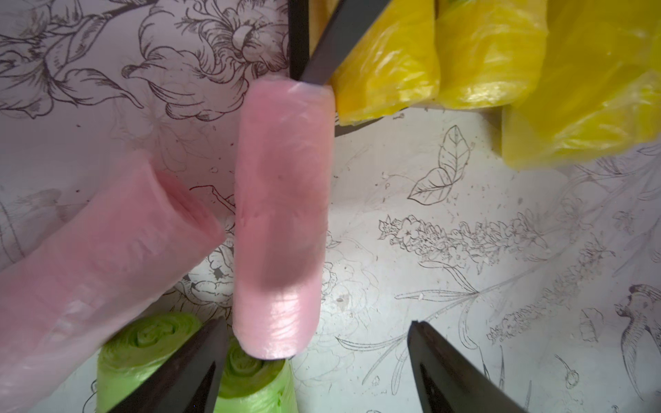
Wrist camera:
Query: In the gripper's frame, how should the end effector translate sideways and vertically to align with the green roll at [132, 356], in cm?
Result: left by 9.0 / down by 2.4
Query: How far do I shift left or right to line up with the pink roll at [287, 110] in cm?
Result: left by 1.5
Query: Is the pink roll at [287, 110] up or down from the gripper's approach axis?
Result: up
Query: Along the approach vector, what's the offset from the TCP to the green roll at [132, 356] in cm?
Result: 0.6
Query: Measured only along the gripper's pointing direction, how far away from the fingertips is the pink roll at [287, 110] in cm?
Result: 5.4
